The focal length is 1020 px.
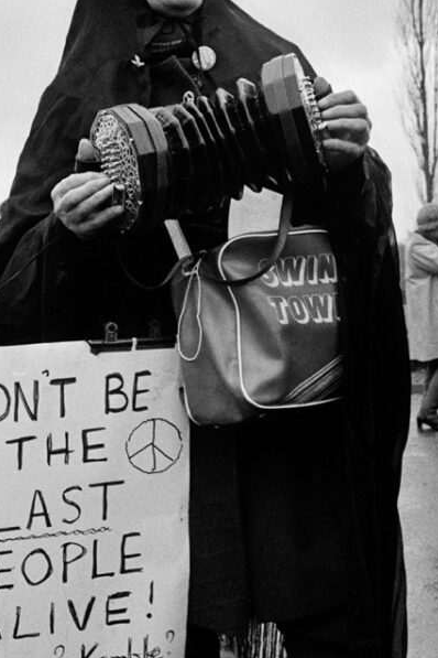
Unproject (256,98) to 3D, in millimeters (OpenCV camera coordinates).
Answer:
(69, -420, 1897)

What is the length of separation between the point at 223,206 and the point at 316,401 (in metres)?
0.47

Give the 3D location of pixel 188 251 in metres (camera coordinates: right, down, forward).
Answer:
(-0.06, -0.16, 2.13)

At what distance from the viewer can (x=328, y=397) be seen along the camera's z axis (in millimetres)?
2124

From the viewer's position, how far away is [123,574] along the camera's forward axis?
2227mm

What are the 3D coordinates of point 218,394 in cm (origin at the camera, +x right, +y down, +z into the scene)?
(0, 13, 207)

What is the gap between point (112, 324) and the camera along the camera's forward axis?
219 centimetres

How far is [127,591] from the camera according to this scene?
223cm

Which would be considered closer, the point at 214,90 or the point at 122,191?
the point at 122,191

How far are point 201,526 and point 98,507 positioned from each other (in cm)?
23

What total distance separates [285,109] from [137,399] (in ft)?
2.33

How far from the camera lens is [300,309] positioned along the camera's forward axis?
209 centimetres

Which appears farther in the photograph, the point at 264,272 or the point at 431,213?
the point at 431,213

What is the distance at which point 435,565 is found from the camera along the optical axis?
4.65 meters

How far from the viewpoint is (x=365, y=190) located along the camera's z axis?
216cm

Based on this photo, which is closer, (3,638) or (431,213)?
(3,638)

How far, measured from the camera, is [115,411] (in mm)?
2205

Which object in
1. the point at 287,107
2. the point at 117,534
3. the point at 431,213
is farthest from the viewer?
the point at 431,213

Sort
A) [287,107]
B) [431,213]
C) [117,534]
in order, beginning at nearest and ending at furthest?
[287,107], [117,534], [431,213]

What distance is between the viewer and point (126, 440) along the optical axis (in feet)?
7.26

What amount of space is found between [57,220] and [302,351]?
1.86 ft

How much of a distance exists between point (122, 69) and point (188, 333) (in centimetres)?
66

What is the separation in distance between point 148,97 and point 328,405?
2.63 feet
